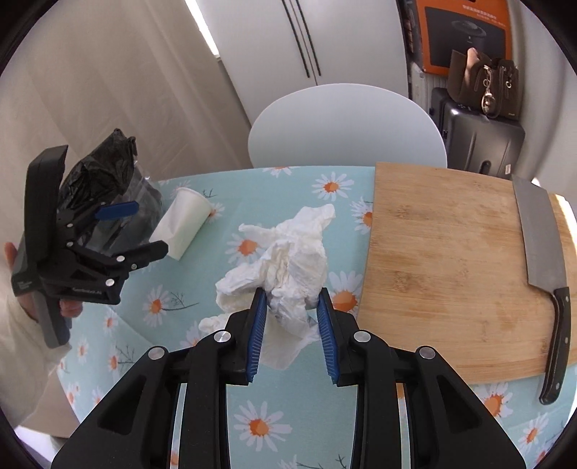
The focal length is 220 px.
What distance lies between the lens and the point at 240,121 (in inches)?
49.12

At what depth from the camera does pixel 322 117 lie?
0.364 meters

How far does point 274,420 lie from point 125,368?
0.230 meters

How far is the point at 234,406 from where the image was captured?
165mm

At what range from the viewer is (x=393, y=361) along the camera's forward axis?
0.199 ft

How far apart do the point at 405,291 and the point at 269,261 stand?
12.3 cm

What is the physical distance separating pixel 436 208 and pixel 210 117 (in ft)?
3.667

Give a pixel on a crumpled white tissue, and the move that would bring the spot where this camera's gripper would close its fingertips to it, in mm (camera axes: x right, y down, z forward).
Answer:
(289, 253), offset (0, -29, -1)

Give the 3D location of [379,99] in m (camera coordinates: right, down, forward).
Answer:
(0.156, -0.240, 0.301)

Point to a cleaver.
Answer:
(541, 245)

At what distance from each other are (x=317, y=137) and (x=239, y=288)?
35.0 cm

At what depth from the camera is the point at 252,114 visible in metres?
1.252

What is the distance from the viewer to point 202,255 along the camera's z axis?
0.933 ft

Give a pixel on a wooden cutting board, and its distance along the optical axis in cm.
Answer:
[451,260], 16.7 cm

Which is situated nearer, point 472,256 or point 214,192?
point 472,256

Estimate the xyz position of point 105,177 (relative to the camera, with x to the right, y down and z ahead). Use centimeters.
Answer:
(-24.0, -8.3, 21.1)

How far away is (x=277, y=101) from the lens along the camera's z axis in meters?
0.388

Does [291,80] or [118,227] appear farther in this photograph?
[291,80]

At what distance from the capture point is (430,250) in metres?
0.180

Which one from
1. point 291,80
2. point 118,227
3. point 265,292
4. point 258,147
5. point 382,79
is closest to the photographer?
point 265,292
